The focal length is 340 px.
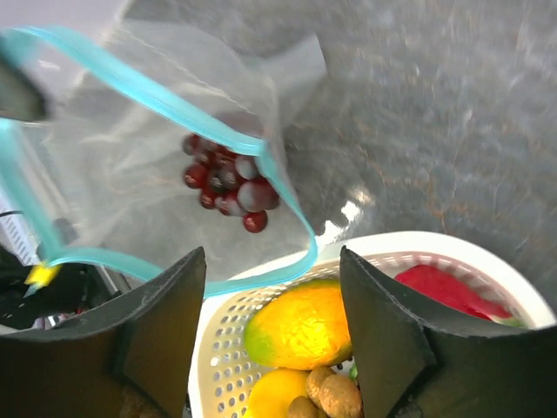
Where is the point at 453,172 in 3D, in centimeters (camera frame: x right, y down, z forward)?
(14.3, -3.0, 27.3)

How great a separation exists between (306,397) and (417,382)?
0.663 feet

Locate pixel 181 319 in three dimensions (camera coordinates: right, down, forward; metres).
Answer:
(-0.030, 0.034, 0.106)

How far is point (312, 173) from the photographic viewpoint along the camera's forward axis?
32.6 centimetres

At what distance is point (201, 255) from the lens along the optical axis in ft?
0.45

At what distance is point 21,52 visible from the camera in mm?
148

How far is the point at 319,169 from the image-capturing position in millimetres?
323

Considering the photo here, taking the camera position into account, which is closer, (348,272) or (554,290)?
(348,272)

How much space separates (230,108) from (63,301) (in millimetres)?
293

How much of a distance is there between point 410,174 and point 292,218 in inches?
4.45

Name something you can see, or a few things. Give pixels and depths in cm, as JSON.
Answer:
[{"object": "mango", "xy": [300, 326], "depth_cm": 24.6}]

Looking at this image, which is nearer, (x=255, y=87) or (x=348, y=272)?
(x=348, y=272)

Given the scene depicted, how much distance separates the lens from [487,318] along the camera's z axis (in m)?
0.19

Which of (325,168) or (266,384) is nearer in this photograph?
(266,384)

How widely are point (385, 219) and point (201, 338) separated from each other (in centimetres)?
18.0

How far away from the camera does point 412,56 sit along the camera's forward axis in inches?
11.65

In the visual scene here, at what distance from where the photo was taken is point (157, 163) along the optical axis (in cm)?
40.6

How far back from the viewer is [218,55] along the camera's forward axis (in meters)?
0.39
